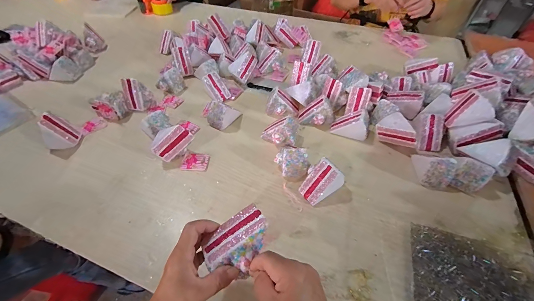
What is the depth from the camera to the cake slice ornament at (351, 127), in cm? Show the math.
Opposite edges: (331, 125), (368, 125)
Physical span across the view: about 9.5 cm
Span in the image = 368 - 331 = 37 px
Focal length: about 240 px
Depth = focal length * physical span / span in the image = 240 * 9.5 / 37 = 61.6 cm
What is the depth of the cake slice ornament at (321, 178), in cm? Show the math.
Opposite edges: (304, 198), (336, 167)
Physical span across the view: about 9.2 cm
Span in the image = sqrt((336 - 304)^2 + (198 - 167)^2) = 45 px
Depth = focal length * physical span / span in the image = 240 * 9.2 / 45 = 49.1 cm
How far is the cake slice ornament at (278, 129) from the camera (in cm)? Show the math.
Opposite edges: (262, 132), (297, 132)
Physical span across the view: about 8.8 cm
Span in the image = 297 - 262 = 35 px
Depth = focal length * physical span / span in the image = 240 * 8.8 / 35 = 60.3 cm
